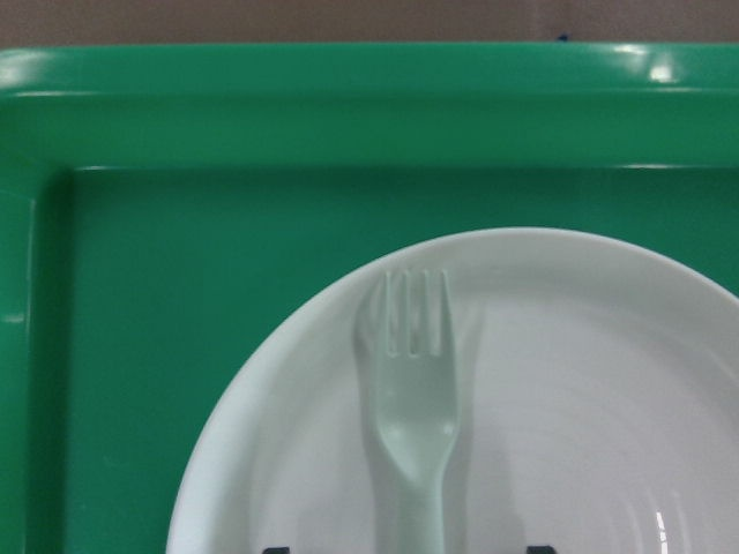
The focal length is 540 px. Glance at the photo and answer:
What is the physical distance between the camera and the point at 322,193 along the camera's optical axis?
0.17m

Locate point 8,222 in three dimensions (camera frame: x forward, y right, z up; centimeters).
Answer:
(15.7, -10.6, 1.7)

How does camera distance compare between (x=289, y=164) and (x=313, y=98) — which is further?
(x=289, y=164)

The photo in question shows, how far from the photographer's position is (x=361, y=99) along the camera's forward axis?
5.52 inches

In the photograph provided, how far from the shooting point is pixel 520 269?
15.1 centimetres

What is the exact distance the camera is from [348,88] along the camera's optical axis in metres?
0.14

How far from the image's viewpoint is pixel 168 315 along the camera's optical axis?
165 mm

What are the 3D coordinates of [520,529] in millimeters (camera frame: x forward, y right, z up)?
(151, 42, -70)

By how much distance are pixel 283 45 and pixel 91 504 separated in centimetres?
14.4

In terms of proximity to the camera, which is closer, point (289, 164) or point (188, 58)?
point (188, 58)

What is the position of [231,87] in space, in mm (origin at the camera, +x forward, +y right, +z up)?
(138, -36, 50)

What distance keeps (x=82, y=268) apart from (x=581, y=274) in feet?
0.49

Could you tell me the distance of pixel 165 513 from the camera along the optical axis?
161 mm

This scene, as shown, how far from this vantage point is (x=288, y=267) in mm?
166

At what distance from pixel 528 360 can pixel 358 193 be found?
7.1cm

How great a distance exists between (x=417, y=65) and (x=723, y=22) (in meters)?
0.11

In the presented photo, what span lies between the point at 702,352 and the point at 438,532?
90mm

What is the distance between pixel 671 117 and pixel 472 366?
0.09 metres

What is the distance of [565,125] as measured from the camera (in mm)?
150

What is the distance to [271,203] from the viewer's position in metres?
0.17
